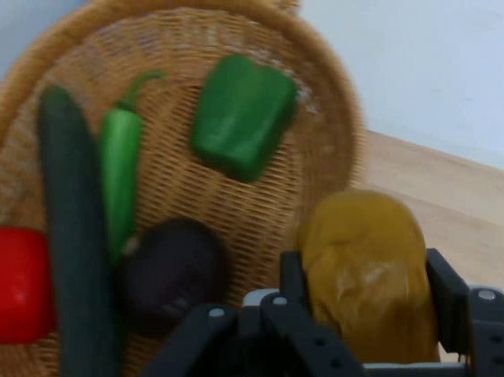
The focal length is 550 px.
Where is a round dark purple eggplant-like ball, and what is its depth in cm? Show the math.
Location: (167, 275)
Opposite edges: (119, 306), (222, 241)
Apparent size = sqrt((222 - 119)^2 + (306 - 241)^2) = 122 px
True size: about 7.6 cm
Distance = focal length * true size / apparent size = 550 * 7.6 / 122 = 34.3 cm
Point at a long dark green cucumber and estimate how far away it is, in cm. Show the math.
Location: (77, 298)
Opposite edges: (51, 265), (108, 261)
Apparent size = sqrt((108 - 51)^2 + (265 - 261)^2) = 57 px
True size: about 3.5 cm
Distance = focal length * true size / apparent size = 550 * 3.5 / 57 = 33.8 cm
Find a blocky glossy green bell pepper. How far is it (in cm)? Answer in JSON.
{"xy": [242, 114], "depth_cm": 38.9}
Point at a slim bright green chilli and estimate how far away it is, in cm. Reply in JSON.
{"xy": [119, 177], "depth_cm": 41.1}
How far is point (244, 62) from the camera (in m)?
0.40
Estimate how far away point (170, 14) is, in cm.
41.9
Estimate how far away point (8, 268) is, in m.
0.35
